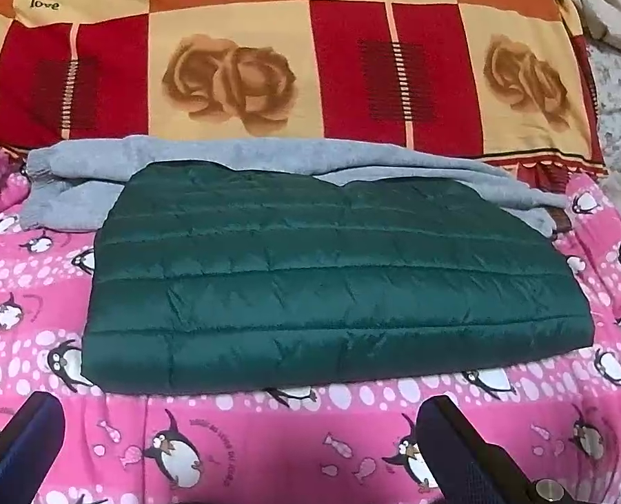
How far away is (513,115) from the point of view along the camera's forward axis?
65.8cm

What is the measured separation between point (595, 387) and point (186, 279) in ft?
1.38

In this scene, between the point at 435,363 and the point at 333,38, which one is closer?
the point at 435,363

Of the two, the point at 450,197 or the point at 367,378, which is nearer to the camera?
the point at 367,378

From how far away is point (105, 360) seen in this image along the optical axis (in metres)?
0.27

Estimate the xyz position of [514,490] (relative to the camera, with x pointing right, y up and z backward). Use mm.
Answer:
(45, -48, -71)

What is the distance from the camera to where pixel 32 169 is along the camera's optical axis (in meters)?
0.52

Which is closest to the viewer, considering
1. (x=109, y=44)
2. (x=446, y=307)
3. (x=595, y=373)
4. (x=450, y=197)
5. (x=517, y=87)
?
(x=446, y=307)

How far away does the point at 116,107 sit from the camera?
59.3 cm

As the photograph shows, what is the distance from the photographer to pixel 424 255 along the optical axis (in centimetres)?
33.7

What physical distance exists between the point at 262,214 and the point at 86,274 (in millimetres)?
196

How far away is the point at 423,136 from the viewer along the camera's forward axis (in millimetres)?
659

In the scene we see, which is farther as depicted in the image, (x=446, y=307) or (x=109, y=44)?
(x=109, y=44)

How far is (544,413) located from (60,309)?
46.7cm

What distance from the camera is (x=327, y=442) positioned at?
296mm

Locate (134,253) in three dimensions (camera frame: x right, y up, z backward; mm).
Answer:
(-138, 0, -317)

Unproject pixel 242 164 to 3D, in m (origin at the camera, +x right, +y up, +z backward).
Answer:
(-0.092, 0.123, -0.582)

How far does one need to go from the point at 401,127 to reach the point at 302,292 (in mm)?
450

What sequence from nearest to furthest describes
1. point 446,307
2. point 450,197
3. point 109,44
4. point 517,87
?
point 446,307 → point 450,197 → point 109,44 → point 517,87

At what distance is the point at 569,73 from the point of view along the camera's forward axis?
0.65 m

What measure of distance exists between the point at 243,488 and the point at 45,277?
305mm

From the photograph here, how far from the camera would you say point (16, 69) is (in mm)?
521

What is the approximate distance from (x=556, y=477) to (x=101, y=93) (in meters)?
0.77
